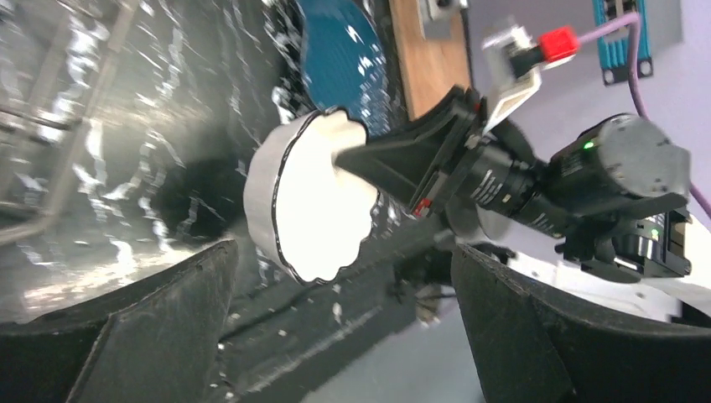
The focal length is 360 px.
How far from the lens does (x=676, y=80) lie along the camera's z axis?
57.4 cm

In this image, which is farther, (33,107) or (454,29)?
(454,29)

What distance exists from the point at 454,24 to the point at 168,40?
21.64 inches

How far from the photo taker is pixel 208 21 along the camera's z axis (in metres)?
0.353

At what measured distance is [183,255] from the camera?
1.112 ft

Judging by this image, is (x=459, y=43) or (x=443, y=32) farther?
(x=459, y=43)

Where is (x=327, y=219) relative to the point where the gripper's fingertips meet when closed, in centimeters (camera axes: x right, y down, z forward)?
(-1.5, -0.6, 14.8)

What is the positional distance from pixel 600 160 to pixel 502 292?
0.564ft

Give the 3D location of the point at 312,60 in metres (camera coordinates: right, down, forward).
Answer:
(-0.042, -0.167, 0.419)

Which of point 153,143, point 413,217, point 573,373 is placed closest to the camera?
point 573,373

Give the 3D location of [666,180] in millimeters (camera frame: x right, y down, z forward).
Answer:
(195, -15, 219)

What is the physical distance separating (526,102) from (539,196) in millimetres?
538

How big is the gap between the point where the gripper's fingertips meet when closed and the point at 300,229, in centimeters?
12.2

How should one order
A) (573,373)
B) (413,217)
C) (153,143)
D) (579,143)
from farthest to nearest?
(413,217) > (153,143) > (579,143) > (573,373)

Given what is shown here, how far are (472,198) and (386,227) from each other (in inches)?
10.67

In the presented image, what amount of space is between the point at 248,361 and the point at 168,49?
1.058 feet

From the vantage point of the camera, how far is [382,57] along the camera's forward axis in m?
0.502

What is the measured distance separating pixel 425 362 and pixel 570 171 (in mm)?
508

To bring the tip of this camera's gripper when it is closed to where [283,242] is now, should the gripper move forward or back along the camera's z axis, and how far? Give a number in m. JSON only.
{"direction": "forward", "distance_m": 0.097}

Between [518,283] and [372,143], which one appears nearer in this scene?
[518,283]

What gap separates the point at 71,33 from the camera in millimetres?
275

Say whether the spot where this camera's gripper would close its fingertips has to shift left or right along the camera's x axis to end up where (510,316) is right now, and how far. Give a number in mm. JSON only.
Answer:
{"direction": "right", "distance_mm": 45}

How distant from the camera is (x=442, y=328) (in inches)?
27.28

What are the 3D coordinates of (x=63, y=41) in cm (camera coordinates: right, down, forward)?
(-21.6, -12.4, 27.1)

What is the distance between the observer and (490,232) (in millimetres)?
681

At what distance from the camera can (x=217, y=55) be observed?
14.17 inches

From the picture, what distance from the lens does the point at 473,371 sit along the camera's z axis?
797mm
